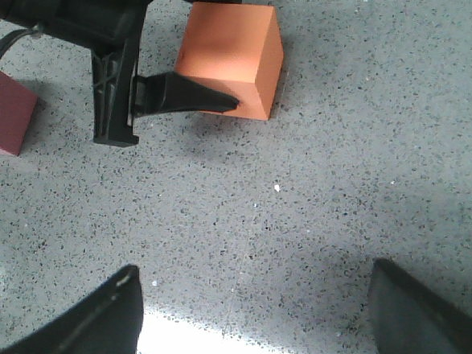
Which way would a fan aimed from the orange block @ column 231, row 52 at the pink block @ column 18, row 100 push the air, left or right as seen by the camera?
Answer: left
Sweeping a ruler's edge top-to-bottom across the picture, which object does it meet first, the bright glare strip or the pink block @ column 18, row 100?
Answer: the pink block
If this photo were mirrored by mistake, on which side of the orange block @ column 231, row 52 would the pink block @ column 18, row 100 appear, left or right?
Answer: right
